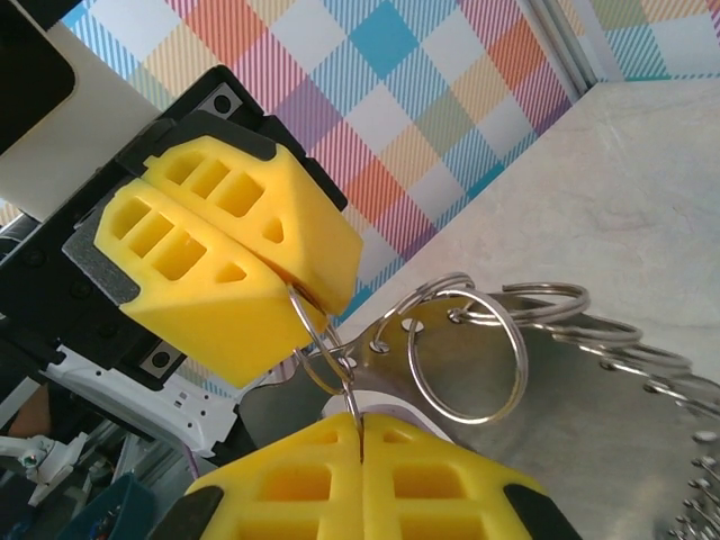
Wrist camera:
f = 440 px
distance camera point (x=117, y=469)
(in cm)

104.6 cm

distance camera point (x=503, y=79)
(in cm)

78.6 cm

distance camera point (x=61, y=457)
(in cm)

122.2 cm

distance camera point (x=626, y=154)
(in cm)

59.2 cm

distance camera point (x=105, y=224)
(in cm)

10.8 cm

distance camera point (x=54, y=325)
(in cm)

12.7 cm

